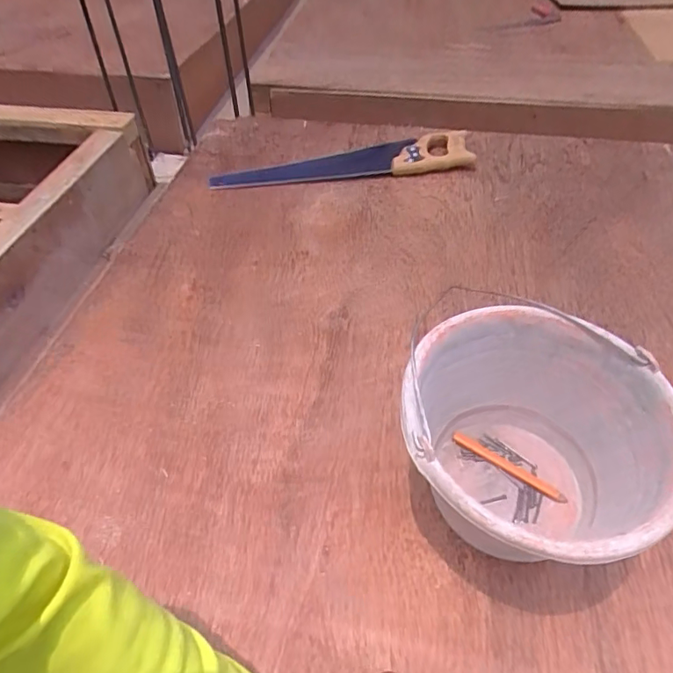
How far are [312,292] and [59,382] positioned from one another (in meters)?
0.370

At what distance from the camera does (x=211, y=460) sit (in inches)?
23.41

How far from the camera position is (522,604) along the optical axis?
1.621ft

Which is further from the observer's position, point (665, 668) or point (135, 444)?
point (135, 444)

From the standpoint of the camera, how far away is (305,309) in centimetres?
76.3

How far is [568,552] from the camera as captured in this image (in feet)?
1.202

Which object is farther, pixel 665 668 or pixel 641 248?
pixel 641 248

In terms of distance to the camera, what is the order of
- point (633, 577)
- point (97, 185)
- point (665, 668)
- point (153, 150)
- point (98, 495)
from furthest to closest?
point (153, 150)
point (97, 185)
point (98, 495)
point (633, 577)
point (665, 668)

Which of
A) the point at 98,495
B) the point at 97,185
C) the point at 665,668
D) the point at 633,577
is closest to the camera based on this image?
the point at 665,668

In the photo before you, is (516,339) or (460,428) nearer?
(516,339)

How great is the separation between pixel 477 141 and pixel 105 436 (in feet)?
3.187

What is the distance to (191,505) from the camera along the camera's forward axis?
559 mm

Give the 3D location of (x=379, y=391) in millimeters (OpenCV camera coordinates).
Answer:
(56, 71, 656)

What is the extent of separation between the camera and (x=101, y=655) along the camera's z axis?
11.61 inches

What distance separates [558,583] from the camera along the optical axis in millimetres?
503

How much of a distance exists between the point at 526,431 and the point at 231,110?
4.777 ft

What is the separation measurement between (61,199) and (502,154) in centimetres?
92.3

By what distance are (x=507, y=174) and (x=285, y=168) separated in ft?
1.508

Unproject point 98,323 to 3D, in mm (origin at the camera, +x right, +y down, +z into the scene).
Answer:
(-355, -19, 761)

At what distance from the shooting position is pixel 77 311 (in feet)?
2.565

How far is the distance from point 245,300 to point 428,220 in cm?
36.9

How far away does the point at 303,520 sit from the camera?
54.5cm

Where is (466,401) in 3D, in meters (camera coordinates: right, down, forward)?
(0.152, 0.075, 0.595)
